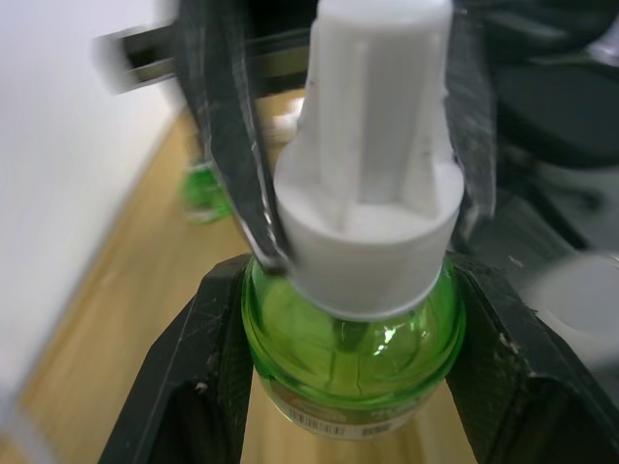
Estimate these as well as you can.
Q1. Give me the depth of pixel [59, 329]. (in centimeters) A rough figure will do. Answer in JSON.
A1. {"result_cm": 26}

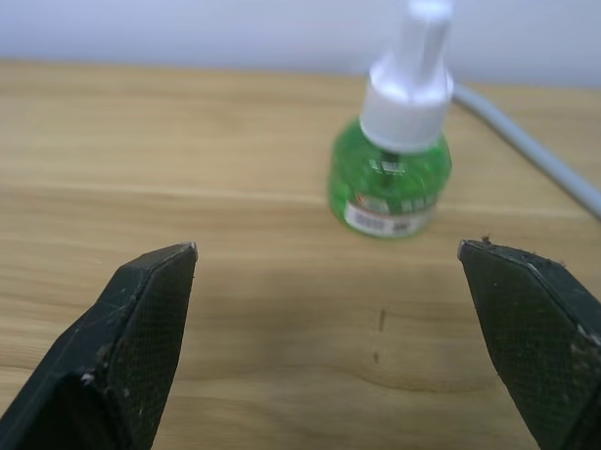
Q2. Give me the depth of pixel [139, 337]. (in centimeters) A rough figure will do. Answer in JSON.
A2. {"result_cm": 7}

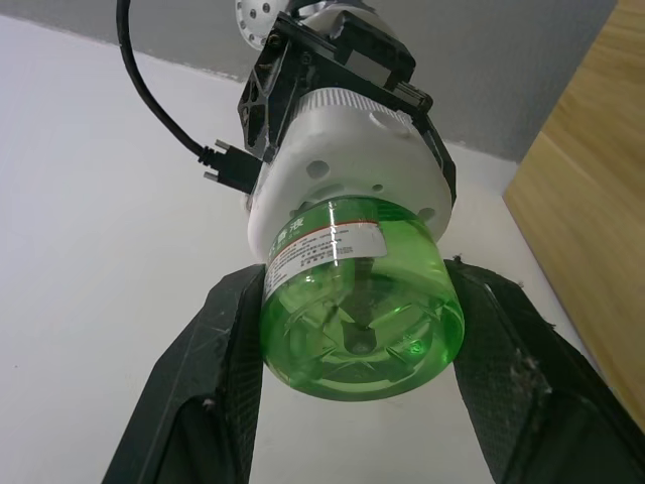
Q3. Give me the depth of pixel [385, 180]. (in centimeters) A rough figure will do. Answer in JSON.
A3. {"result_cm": 10}

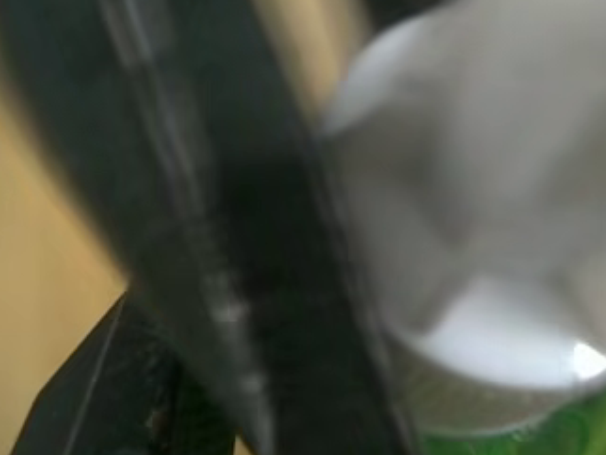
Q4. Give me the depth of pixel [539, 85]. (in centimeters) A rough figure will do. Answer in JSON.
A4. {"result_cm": 5}

